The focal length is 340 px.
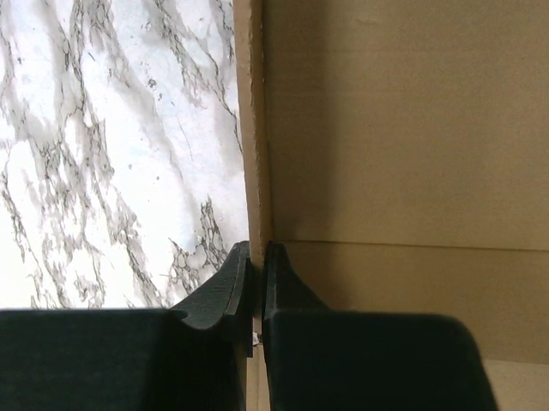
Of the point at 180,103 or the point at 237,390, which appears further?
the point at 180,103

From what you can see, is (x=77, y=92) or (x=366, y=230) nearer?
(x=366, y=230)

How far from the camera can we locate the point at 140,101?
277 millimetres

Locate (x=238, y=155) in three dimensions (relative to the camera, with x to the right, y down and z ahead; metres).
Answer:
(-0.030, -0.042, 0.258)

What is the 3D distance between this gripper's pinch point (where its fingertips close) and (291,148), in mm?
53

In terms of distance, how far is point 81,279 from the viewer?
1.155 ft

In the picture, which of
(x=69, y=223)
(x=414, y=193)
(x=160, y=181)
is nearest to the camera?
(x=414, y=193)

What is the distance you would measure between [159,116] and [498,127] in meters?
0.235

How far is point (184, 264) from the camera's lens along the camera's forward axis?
30.0 centimetres

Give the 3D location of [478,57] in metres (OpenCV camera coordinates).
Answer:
(0.083, -0.063, 0.138)

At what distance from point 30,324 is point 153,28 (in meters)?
0.280

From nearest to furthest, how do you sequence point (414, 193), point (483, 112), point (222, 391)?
1. point (222, 391)
2. point (483, 112)
3. point (414, 193)

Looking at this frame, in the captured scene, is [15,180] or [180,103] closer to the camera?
[180,103]

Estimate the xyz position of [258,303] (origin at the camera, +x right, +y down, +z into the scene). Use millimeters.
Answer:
(-7, 33, 118)

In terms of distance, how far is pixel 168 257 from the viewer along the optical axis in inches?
11.98

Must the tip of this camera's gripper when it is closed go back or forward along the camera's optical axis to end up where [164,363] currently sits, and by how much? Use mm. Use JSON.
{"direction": "back", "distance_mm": 112}

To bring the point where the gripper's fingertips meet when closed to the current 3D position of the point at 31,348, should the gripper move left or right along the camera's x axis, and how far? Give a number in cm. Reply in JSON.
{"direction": "left", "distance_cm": 1.7}

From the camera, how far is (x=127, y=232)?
315 mm

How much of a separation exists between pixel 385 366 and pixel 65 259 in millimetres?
401

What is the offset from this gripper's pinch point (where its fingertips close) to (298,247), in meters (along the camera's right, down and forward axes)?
(0.019, 0.002, 0.036)

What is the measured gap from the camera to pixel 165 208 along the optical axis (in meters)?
0.293

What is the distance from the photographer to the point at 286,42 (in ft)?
0.477

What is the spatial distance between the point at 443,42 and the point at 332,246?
0.107 m

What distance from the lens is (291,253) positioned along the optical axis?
7.29 inches

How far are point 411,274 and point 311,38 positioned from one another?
0.126 meters

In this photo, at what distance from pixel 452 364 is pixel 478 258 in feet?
0.552

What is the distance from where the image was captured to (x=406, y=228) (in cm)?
17.4
